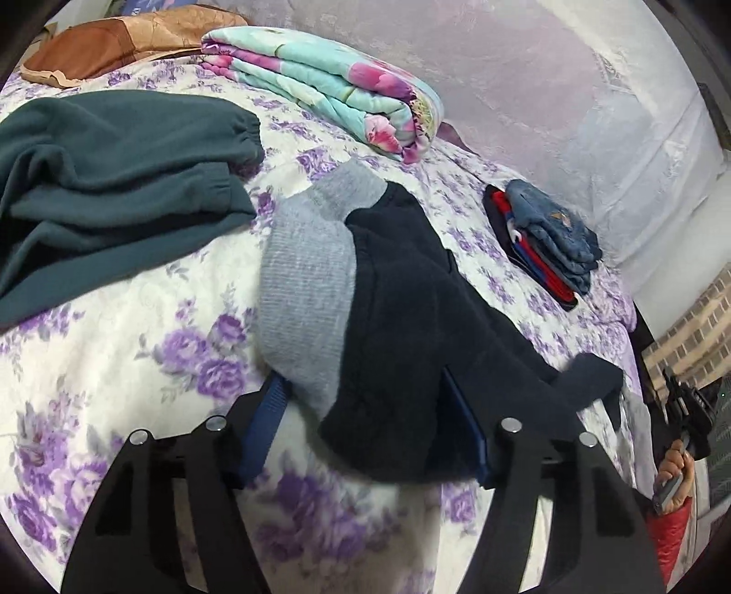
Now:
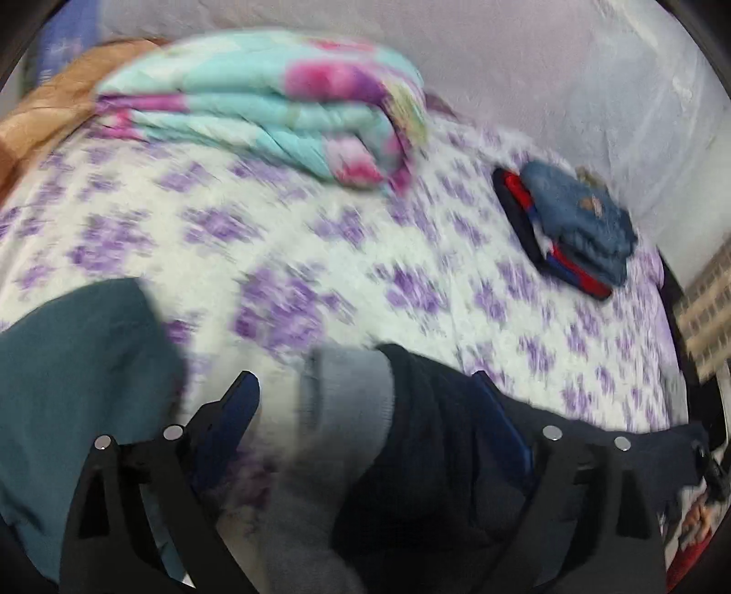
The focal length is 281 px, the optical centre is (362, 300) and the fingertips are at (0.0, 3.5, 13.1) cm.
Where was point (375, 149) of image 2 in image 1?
[397, 125]
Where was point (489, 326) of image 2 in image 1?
[457, 247]
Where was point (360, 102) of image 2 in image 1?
[394, 97]
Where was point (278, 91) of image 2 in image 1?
[343, 76]
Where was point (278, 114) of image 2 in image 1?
[338, 91]
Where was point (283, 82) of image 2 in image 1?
[348, 71]
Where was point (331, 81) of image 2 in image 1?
[379, 78]
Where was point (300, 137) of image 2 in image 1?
[350, 107]
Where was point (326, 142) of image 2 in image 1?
[366, 115]
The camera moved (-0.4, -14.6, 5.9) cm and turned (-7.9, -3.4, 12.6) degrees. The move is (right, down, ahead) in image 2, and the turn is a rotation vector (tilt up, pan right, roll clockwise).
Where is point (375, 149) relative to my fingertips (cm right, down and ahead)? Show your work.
Same point in image 1: (397, 125)
Lens distortion: too large to triangulate
Estimated depth ≈ 22.7 cm
Right of the camera ≈ 1.2 cm
Down from the camera ≈ -13.5 cm
From the fingertips = (right, down, depth) - fingertips = (1.2, -13.5, 22.7) - (0.0, 3.5, 13.1) = (1.2, -17.0, 9.6) cm
Between the fingers? no
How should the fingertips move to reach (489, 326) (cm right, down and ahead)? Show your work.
Same point in image 1: (457, 247)
Lens distortion: small
Corrected for the turn = (457, 247) rotated by (7.9, 3.4, -12.6) degrees = (461, 181)
Disparity in y = 181 - 326 = -145 px
Pixels from centre = 181 - 300 = -119 px
Depth = (focal length * move down - pixels from centre * move ahead) / disparity = (281 * (-14.6) - (-119) * 5.9) / (-145) = (-4102.6 - (-702.1)) / (-145) = -3400.5 / (-145) = 23.5 cm
Right of the camera ≈ 11.4 cm
Down from the camera ≈ 2.3 cm
From the fingertips = (right, down, depth) - fingertips = (11.4, 2.3, 23.5) - (0.0, 3.5, 13.1) = (11.4, -1.2, 10.4) cm
Between the fingers? no
